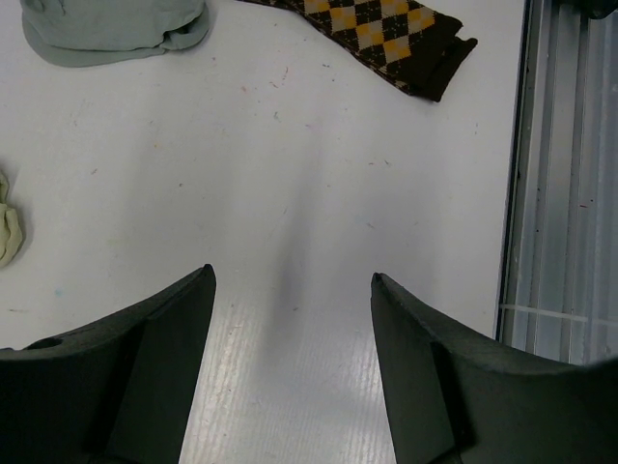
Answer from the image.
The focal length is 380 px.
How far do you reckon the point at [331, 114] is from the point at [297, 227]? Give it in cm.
Close to 10.8 cm.
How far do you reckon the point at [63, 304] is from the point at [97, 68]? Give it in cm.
Close to 20.9 cm.
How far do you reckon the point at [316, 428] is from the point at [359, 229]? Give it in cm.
Close to 16.1 cm.
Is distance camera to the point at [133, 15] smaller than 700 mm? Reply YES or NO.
YES
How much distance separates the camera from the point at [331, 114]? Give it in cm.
33.8 cm or so.
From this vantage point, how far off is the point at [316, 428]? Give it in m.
Roughly 0.289 m from the viewpoint.
